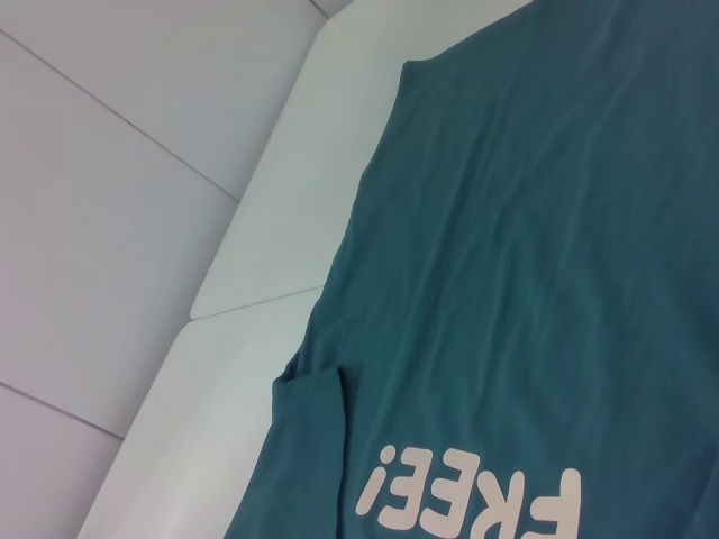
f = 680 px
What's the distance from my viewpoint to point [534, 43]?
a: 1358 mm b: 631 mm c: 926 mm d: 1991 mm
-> b
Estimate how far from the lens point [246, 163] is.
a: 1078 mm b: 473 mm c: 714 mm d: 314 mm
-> a
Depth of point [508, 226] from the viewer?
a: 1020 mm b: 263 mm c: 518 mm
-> c
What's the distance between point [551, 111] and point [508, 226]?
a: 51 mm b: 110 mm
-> b
